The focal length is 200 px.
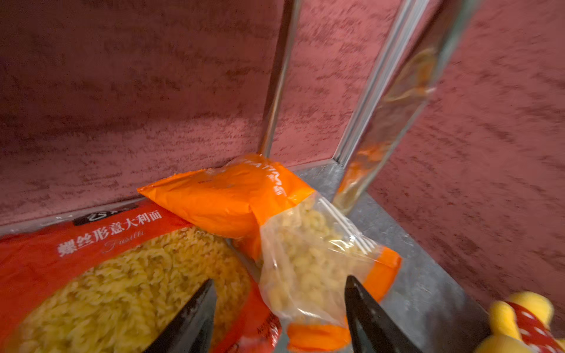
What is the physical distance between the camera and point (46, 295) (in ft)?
0.452

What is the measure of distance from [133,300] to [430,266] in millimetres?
466

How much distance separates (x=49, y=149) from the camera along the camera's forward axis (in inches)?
10.09

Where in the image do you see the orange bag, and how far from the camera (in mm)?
[275, 220], 210 mm

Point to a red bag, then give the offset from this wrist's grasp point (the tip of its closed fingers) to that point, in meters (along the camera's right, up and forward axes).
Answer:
(122, 275), offset (-0.126, -0.025, 0.065)

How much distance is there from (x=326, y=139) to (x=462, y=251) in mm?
371

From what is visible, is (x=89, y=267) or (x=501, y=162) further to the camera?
(x=501, y=162)

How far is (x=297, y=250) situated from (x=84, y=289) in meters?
0.175

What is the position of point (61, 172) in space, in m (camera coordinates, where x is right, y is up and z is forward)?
(-0.310, 0.004, 0.280)

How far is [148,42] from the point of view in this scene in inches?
9.41

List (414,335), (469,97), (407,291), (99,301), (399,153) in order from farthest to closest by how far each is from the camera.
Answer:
(399,153) > (469,97) > (407,291) > (414,335) > (99,301)

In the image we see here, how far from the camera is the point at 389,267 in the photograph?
0.234m

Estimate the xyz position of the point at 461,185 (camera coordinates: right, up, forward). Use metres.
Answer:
(0.355, -0.018, 0.389)

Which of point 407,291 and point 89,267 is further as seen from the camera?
point 407,291

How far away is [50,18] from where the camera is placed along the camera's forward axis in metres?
0.193

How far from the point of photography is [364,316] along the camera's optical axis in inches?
2.88

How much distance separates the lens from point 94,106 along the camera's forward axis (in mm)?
251

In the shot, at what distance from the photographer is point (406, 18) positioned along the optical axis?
402 millimetres

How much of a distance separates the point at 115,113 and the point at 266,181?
228 millimetres
